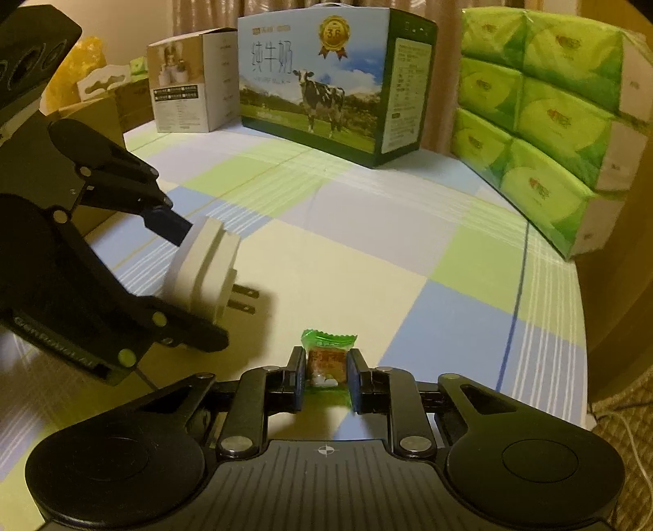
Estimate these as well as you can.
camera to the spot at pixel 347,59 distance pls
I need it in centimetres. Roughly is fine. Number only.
28

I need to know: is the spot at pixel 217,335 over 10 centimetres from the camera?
Yep.

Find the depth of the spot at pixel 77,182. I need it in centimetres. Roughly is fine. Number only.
10

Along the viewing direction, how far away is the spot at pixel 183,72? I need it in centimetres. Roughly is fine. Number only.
37

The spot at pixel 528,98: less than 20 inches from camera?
Yep.

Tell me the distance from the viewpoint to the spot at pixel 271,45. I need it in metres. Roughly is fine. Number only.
0.33

